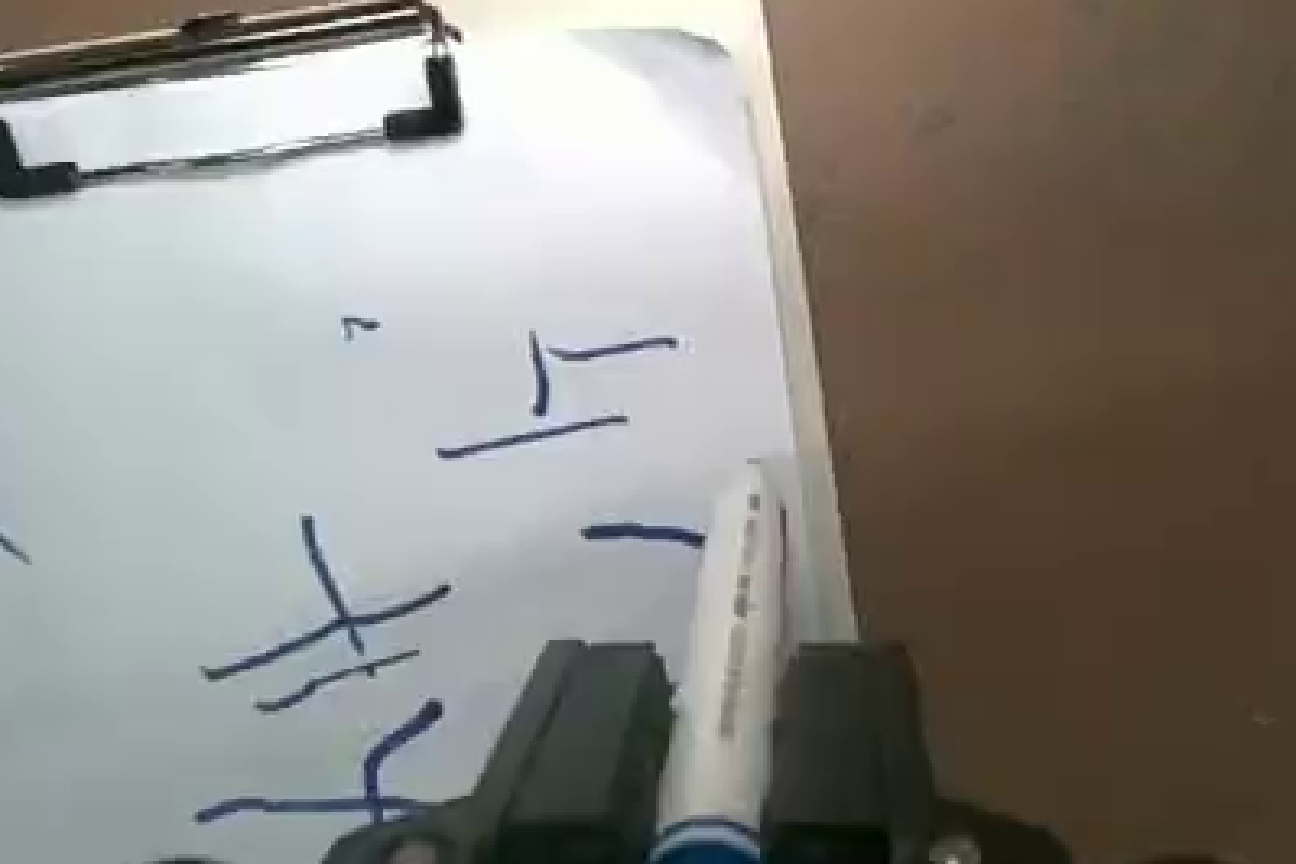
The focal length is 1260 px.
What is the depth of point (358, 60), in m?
0.254
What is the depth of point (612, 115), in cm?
26.0
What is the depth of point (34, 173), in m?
0.252
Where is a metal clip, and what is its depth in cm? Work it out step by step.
Pixel: (216, 92)
Endpoints: (208, 19), (229, 170)
Apparent size = √((229 − 208)² + (170 − 19)²) = 152 px
Physical size ≈ 3.1 cm
Depth = focal length × physical size ÷ apparent size = 1260 × 3.1 ÷ 152 = 25.7 cm
